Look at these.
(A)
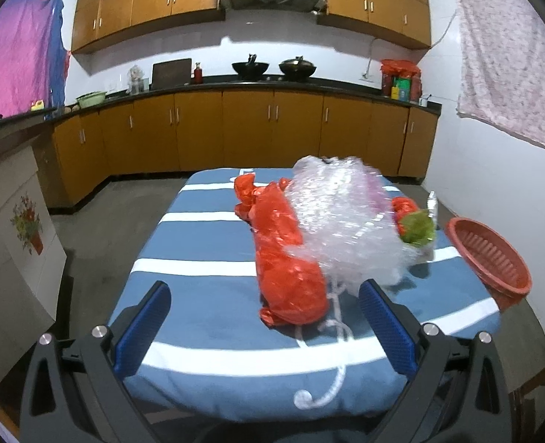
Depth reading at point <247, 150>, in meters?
1.72 metres.

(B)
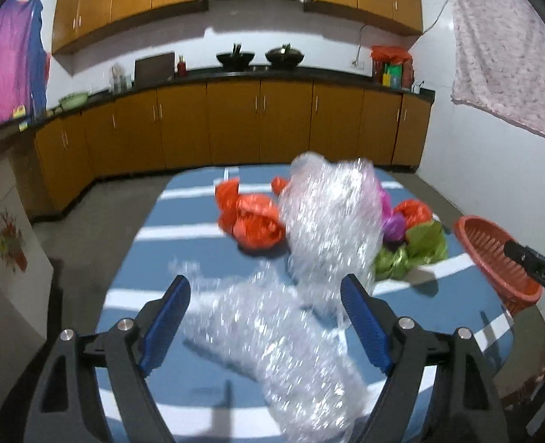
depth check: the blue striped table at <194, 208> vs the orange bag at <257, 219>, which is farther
The blue striped table.

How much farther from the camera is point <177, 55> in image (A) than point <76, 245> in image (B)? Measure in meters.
0.64 metres.

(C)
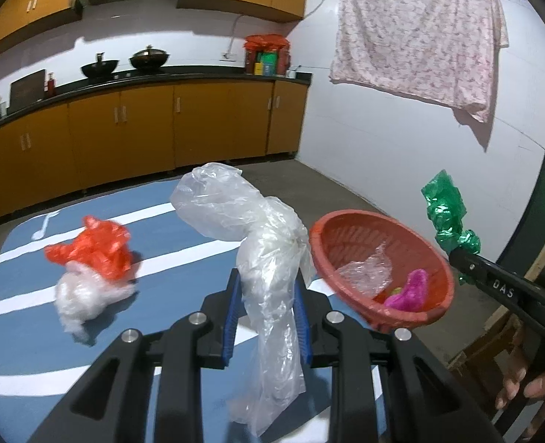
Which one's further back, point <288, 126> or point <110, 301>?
Point <288, 126>.

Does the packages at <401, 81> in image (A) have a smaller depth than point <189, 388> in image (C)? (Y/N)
N.

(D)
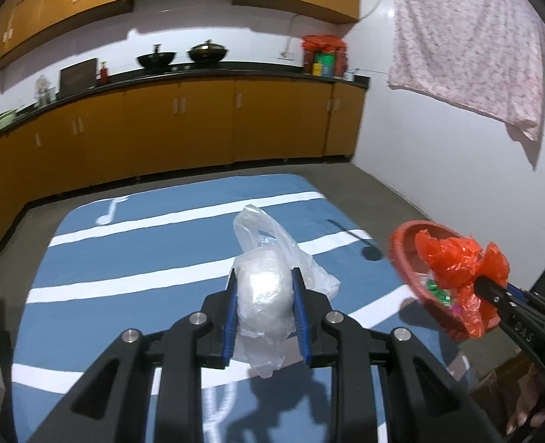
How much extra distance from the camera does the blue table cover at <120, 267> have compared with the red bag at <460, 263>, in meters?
0.09 metres.

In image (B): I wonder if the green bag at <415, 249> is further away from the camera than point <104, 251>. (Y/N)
N.

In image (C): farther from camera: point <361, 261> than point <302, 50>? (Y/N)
N.

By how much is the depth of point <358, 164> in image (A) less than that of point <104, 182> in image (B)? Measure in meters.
1.37 metres.

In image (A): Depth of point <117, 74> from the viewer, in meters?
1.64 metres.

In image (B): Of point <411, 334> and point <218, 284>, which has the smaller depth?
Point <411, 334>.

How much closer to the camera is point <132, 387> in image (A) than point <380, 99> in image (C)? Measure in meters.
1.15 metres.

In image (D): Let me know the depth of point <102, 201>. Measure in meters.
0.39 metres.

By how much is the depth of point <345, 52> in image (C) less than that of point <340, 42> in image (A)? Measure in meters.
0.33 metres.

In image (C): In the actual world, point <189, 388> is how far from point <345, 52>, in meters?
1.96 metres.

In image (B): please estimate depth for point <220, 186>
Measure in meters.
0.32 metres.

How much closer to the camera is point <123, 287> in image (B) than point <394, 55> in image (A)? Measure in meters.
1.46 metres.

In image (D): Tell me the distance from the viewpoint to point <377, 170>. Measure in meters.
1.84 metres.

